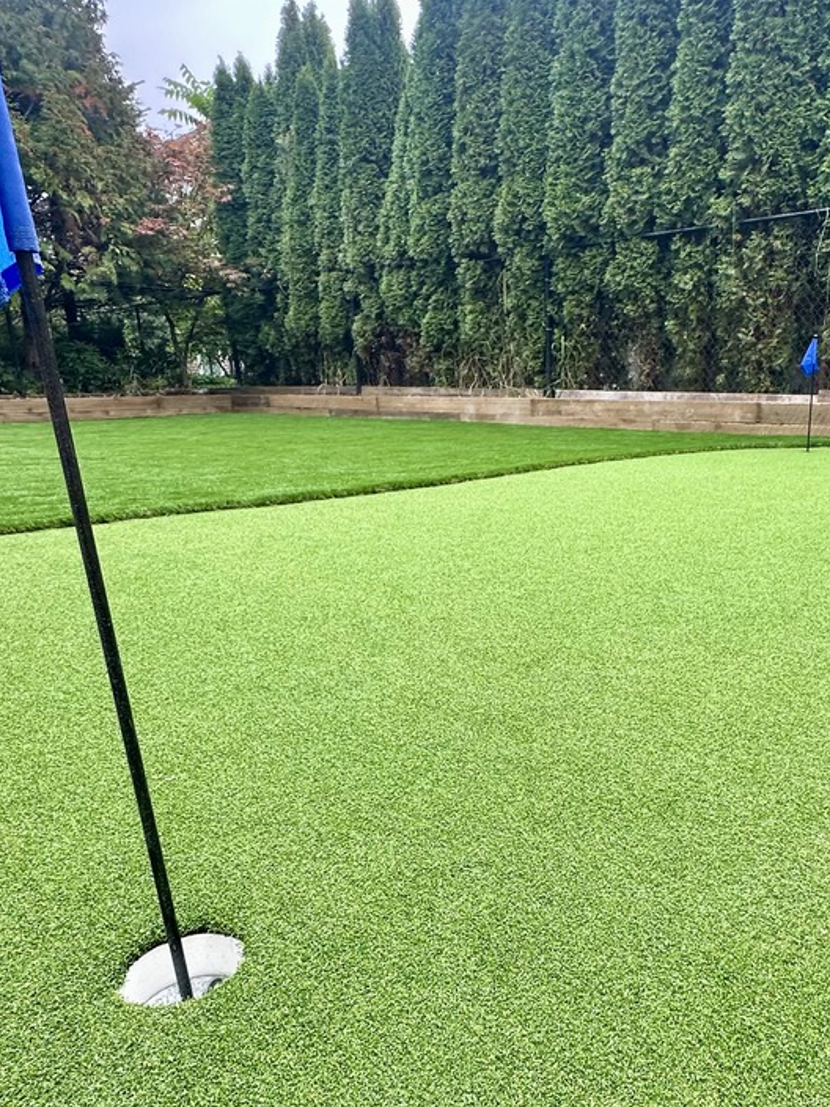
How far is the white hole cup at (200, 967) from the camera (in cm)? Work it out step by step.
Endpoints: (119, 991), (244, 949)
Physical size ≈ 23.8 cm
Size in the image = √((244 − 119)² + (991 − 949)²) = 132 px
Focal length ≈ 840 px
Depth = focal length × physical size ÷ size in the image = 840 × 23.8 ÷ 132 = 151.5 cm
